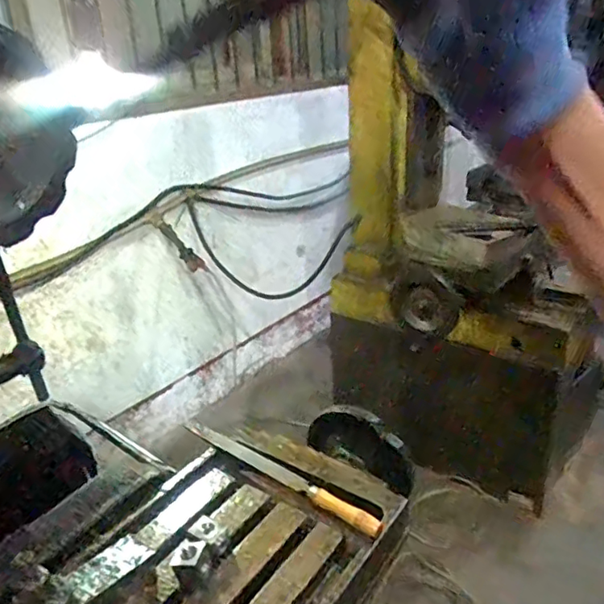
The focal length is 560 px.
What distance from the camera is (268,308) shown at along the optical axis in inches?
94.21

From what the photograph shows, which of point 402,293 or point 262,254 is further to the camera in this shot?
point 262,254

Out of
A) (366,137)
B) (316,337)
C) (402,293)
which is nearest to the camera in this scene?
(402,293)

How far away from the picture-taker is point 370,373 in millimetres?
1944

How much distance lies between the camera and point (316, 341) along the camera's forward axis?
109.18 inches

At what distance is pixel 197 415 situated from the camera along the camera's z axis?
214.4 cm

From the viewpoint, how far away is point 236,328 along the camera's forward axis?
2284 millimetres

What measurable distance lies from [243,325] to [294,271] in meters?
0.365

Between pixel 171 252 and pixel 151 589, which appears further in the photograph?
pixel 171 252

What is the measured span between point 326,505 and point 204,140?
5.443 ft

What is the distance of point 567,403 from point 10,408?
1551 mm

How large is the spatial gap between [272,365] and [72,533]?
2159 mm

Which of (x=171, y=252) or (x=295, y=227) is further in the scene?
(x=295, y=227)

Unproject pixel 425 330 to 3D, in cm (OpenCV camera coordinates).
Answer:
(29.6, 6.9, 134.2)

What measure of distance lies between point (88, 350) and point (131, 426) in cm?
32.4

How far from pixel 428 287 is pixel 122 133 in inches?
42.49

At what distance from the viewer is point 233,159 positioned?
7.036ft

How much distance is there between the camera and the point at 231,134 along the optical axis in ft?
6.747

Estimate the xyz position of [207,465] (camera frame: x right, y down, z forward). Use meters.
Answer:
(-0.113, 0.196, 0.669)

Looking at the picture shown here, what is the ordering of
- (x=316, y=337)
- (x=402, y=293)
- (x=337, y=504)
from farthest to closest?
(x=316, y=337), (x=402, y=293), (x=337, y=504)

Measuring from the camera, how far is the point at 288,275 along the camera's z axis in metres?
2.464

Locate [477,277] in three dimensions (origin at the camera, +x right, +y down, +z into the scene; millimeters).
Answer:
(387, -54, 1231)

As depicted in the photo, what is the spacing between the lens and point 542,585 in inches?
61.14
